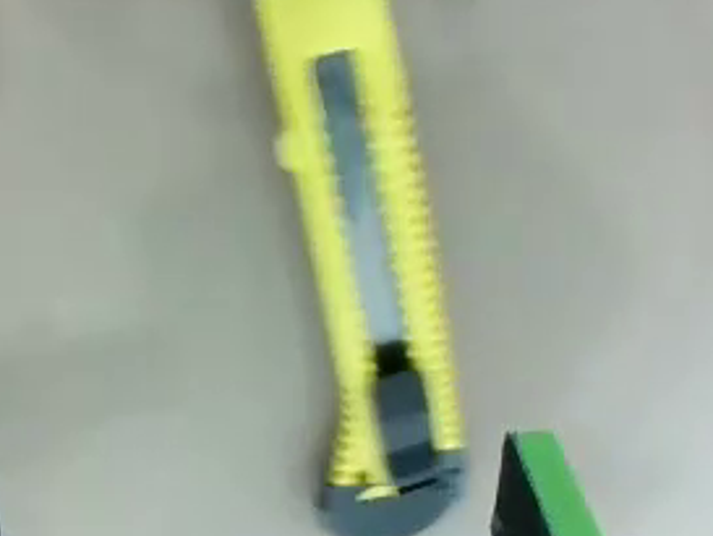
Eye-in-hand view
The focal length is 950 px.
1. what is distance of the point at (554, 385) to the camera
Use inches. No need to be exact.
9 in.
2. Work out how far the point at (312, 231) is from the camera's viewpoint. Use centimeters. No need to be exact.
19 cm.
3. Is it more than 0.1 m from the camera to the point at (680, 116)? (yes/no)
Yes.
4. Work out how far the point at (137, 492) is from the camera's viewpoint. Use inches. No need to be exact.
9 in.
